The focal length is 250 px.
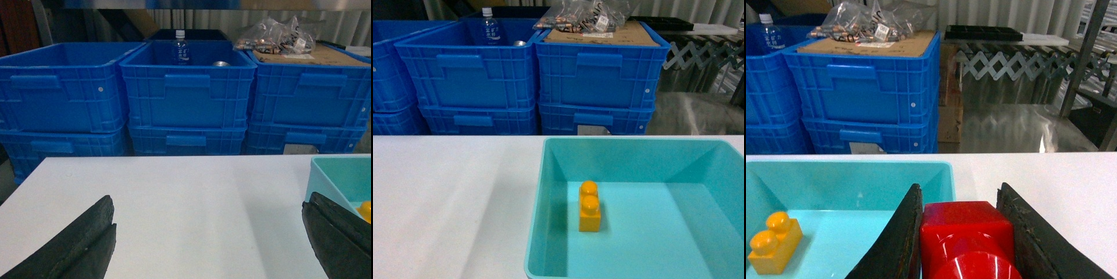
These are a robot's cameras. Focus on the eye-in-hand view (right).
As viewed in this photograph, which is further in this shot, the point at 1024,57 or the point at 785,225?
the point at 1024,57

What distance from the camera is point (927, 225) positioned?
7.7 cm

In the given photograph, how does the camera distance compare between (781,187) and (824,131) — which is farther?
(824,131)

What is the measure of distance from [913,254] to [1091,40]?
136.7 cm

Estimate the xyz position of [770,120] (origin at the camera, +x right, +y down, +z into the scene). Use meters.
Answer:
(-0.373, -0.043, 0.577)

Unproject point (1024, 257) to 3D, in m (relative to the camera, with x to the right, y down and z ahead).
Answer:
(0.030, 0.038, 0.077)

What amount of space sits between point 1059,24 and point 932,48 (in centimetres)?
171.8

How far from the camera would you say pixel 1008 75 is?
1.444 m

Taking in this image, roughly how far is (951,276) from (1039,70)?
156.6 centimetres

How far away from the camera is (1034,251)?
71 millimetres

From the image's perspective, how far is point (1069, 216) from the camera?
17.07 inches

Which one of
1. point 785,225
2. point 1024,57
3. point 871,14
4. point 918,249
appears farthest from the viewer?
point 1024,57

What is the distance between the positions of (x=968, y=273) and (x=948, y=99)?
998mm

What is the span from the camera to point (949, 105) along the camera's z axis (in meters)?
1.022

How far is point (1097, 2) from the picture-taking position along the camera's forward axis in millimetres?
1081

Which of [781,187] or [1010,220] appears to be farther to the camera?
[781,187]

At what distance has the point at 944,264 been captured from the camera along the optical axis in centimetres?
6.7

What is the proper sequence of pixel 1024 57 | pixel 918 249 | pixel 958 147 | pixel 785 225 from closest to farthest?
pixel 918 249 < pixel 785 225 < pixel 958 147 < pixel 1024 57

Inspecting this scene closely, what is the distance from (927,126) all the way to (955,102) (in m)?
0.460

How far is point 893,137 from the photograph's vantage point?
613mm

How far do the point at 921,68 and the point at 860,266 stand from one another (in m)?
0.500

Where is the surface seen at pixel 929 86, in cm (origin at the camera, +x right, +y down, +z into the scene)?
(-0.5, -13.1, 61.5)

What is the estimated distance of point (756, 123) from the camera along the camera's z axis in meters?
0.585
